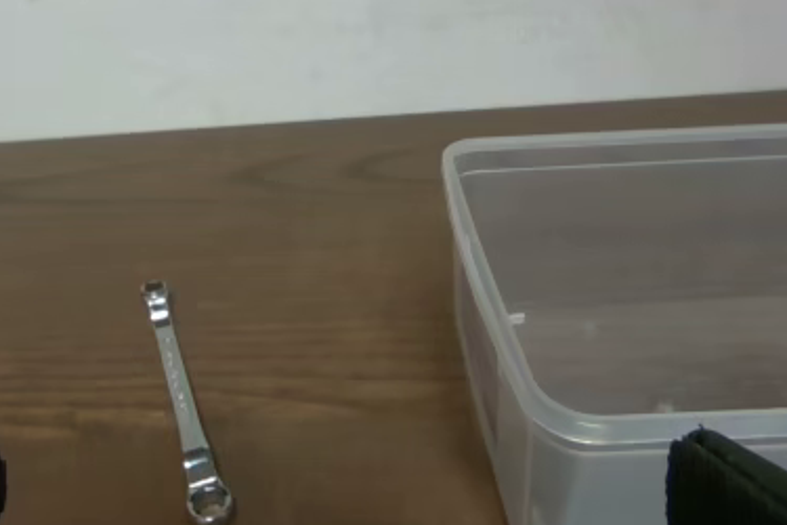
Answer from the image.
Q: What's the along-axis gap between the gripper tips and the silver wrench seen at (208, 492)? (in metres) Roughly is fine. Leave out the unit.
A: 0.13
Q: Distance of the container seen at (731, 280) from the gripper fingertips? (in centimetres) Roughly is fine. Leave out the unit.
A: 36
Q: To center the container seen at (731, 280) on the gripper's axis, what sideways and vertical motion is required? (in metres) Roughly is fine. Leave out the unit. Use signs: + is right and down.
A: 0.22, 0.12
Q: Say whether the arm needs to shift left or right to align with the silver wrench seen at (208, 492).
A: left
